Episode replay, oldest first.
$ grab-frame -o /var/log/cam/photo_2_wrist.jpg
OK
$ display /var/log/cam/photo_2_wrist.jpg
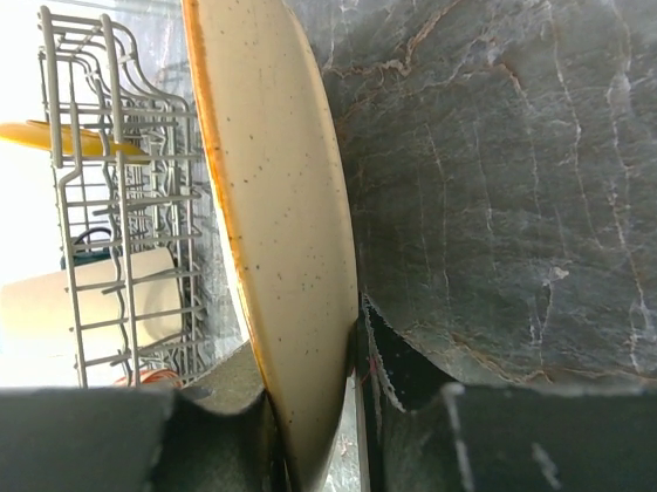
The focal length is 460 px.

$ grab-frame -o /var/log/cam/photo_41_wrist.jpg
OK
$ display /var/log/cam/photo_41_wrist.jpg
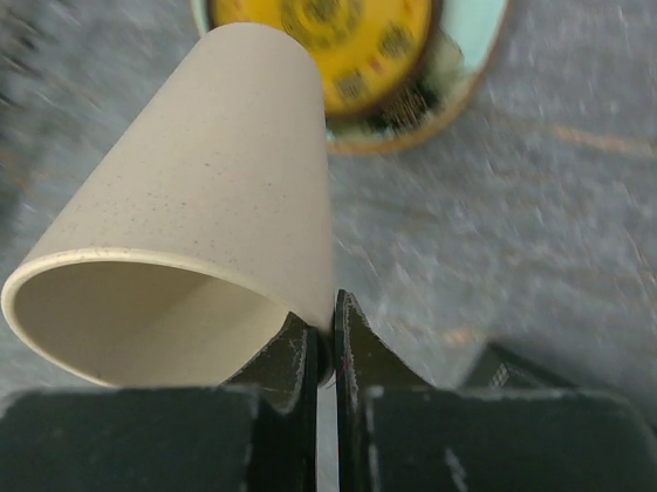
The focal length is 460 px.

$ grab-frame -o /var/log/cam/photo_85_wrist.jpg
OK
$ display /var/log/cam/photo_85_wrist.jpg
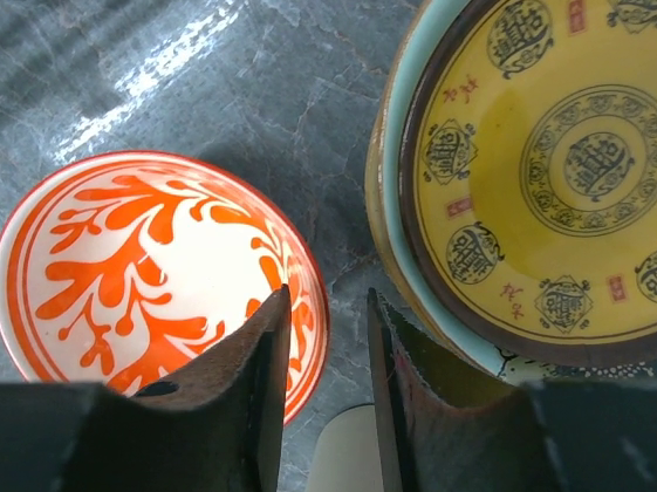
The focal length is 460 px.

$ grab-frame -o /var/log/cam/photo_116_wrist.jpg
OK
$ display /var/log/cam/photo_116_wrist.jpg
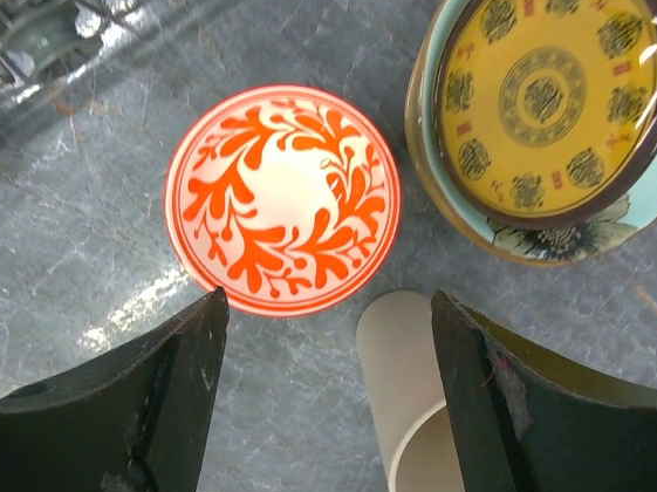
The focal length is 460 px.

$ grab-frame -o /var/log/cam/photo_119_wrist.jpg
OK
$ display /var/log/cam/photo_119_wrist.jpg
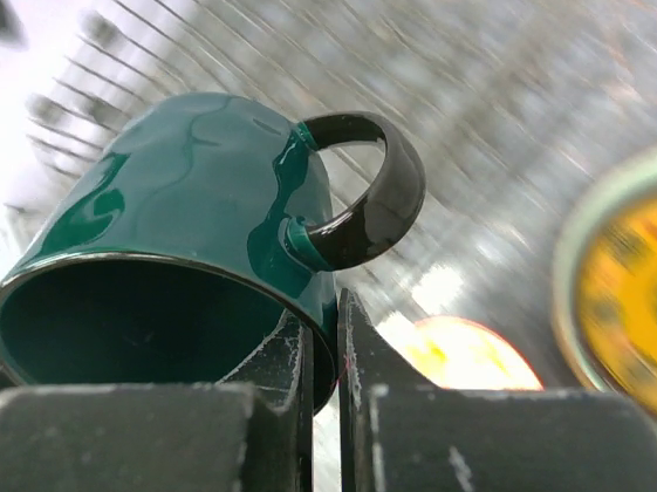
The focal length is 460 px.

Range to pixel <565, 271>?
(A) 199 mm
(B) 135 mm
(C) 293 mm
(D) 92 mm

(C) 293 mm

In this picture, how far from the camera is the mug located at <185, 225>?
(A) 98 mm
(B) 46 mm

(A) 98 mm

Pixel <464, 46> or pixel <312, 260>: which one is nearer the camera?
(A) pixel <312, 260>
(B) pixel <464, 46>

(A) pixel <312, 260>

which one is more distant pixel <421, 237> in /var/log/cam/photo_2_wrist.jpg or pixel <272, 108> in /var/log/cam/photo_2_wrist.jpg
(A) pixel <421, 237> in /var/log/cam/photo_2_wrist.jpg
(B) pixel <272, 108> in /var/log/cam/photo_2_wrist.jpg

(A) pixel <421, 237> in /var/log/cam/photo_2_wrist.jpg

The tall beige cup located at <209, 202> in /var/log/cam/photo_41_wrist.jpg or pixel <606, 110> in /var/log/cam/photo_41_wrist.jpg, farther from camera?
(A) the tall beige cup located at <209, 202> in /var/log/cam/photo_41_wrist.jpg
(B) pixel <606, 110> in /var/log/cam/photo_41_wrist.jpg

(B) pixel <606, 110> in /var/log/cam/photo_41_wrist.jpg

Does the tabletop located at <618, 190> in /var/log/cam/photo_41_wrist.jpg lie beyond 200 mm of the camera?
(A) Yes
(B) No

(A) Yes

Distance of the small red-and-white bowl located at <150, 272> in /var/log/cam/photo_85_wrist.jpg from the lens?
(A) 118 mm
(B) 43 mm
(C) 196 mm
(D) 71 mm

(C) 196 mm

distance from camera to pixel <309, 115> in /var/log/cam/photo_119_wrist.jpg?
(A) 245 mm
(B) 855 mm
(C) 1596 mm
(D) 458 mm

(D) 458 mm

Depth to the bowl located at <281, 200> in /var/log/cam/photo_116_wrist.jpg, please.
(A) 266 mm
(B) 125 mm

(A) 266 mm

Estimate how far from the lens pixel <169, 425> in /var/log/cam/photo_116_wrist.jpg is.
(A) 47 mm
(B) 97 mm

(B) 97 mm

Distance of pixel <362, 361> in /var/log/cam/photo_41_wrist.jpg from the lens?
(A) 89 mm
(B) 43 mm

(A) 89 mm

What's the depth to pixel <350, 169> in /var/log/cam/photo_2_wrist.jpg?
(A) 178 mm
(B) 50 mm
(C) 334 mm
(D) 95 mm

(A) 178 mm

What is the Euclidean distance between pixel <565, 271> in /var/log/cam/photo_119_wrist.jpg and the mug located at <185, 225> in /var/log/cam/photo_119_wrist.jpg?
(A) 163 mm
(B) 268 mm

(B) 268 mm

